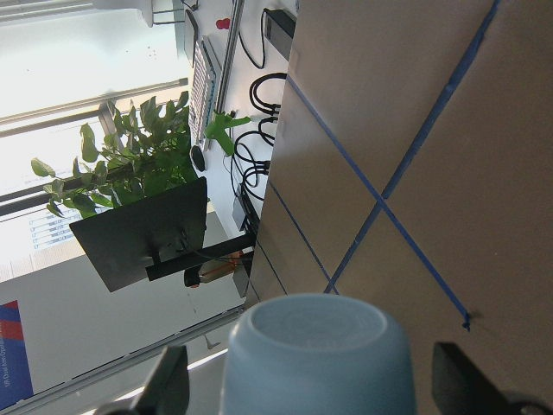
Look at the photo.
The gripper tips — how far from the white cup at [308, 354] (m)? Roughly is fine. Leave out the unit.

0.03

